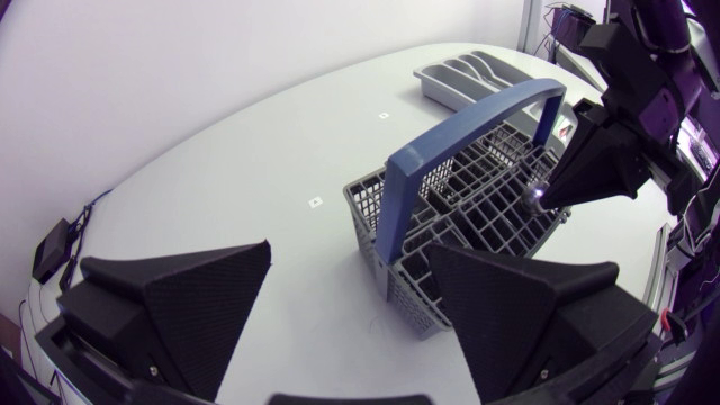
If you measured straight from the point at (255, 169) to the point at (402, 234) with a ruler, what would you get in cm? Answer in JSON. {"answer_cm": 34.8}
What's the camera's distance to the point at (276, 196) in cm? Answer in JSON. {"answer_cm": 38.5}
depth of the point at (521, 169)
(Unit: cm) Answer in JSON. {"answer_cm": 21.1}
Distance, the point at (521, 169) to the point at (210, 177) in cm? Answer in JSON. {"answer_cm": 48.8}
